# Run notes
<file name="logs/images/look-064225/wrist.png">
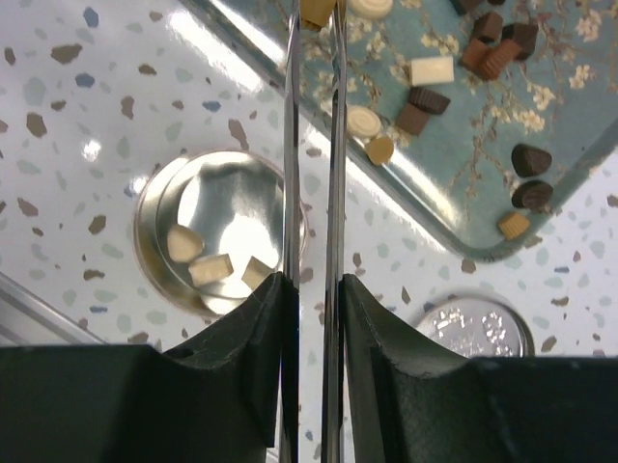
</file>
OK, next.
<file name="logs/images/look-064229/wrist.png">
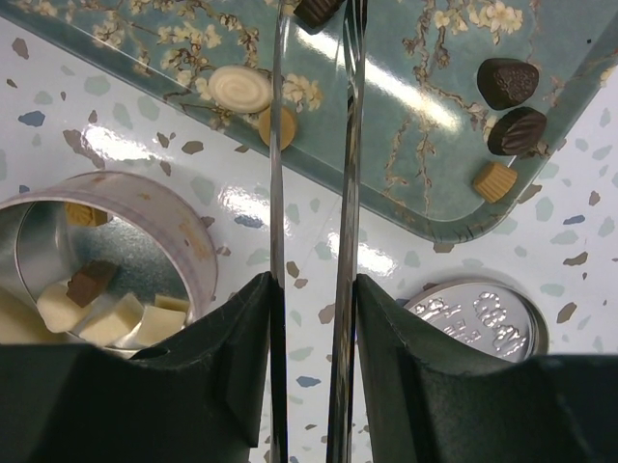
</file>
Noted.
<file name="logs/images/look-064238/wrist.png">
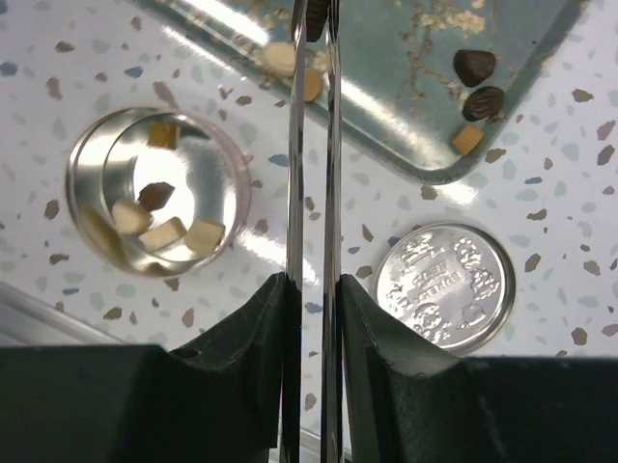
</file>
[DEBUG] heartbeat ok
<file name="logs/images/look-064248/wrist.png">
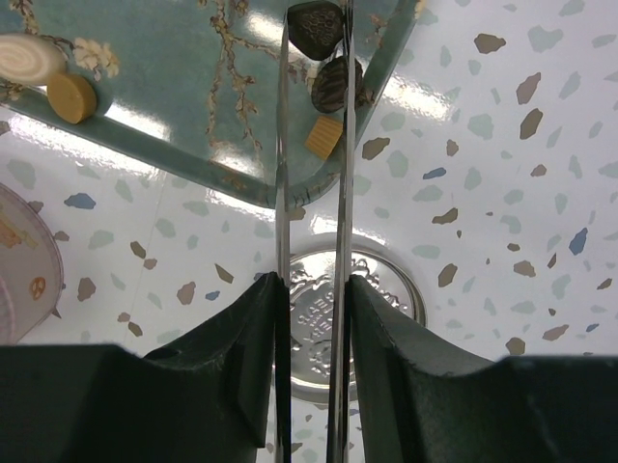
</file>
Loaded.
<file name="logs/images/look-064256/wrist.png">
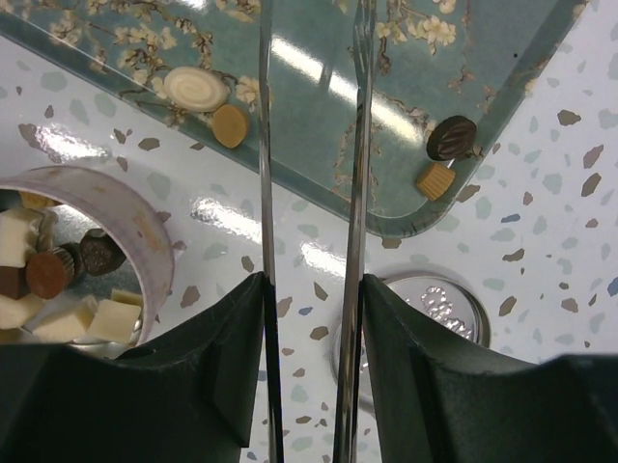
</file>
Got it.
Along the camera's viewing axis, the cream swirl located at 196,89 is 230mm out.
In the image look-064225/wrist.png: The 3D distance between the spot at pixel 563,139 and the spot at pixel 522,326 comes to 187mm.
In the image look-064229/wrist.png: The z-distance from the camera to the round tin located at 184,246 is 220mm.
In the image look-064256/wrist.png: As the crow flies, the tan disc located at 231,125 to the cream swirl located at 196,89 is 29mm.
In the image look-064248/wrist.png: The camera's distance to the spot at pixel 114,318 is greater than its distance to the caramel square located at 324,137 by 59mm.
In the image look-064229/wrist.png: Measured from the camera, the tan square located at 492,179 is 245mm away.
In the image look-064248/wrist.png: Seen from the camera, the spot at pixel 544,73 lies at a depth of 240mm.
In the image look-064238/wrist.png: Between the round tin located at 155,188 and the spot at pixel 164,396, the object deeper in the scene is the round tin located at 155,188.
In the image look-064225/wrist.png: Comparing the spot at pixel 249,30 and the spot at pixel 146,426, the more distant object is the spot at pixel 249,30.
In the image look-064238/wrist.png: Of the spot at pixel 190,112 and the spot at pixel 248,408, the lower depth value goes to the spot at pixel 248,408.
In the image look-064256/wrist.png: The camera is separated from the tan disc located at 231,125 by 237mm.
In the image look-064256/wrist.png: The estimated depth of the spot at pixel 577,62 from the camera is 271mm.
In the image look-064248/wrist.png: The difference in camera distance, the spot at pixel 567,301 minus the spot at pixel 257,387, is 214mm.
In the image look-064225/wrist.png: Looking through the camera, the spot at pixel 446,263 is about 373mm away.
